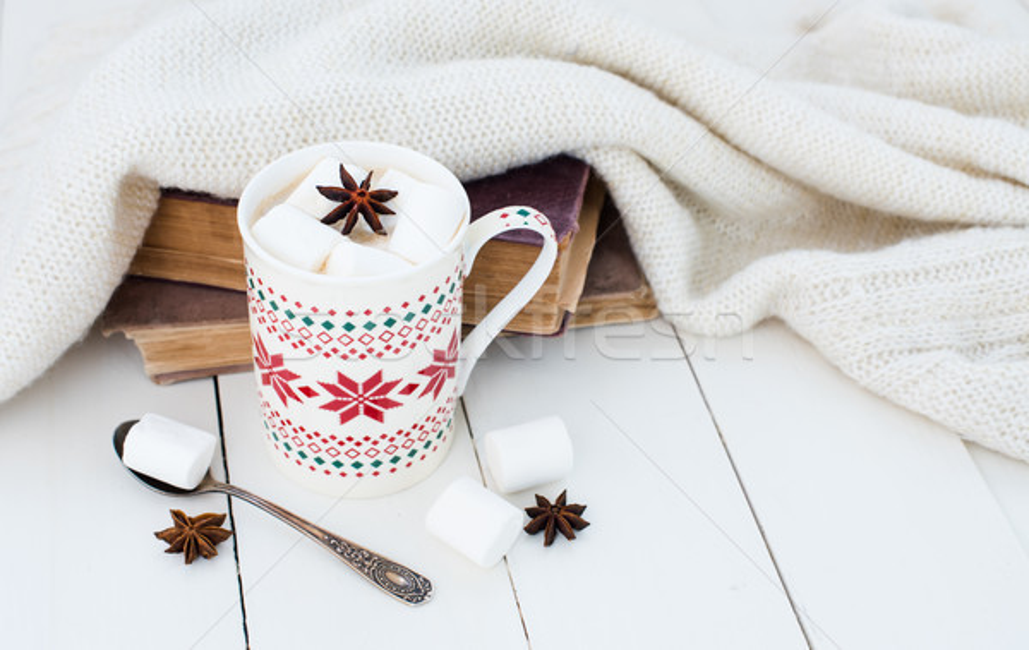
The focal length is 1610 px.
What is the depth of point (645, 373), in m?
0.654
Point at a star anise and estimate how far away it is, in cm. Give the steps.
Pixel: (357, 203)
Opposite edges: (316, 186), (393, 213)
Span in pixels = sqrt((393 - 316)^2 + (213 - 186)^2) = 82 px
Physical span: about 2.8 cm
Distance = focal length * physical span / span in pixels = 1610 * 2.8 / 82 = 55.0 cm
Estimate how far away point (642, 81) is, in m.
0.672
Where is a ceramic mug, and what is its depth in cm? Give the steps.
Pixel: (367, 338)
Opposite edges: (330, 493), (415, 153)
Span in pixels = sqrt((415 - 330)^2 + (493 - 153)^2) = 350 px
Physical span: about 12.2 cm
Distance = focal length * physical span / span in pixels = 1610 * 12.2 / 350 = 56.1 cm
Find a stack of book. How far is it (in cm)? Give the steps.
Pixel: (215, 300)
Opposite edges: (112, 300), (626, 244)
Span in pixels = sqrt((626 - 112)^2 + (300 - 244)^2) = 517 px
Physical span: about 20.3 cm
Distance = focal length * physical span / span in pixels = 1610 * 20.3 / 517 = 63.2 cm
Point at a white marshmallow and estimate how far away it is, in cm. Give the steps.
Pixel: (474, 522)
Opposite edges: (436, 499), (513, 544)
Span in pixels = sqrt((513 - 436)^2 + (544 - 499)^2) = 89 px
Physical span: about 3.1 cm
Distance = focal length * physical span / span in pixels = 1610 * 3.1 / 89 = 56.1 cm
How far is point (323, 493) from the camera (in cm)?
59.1
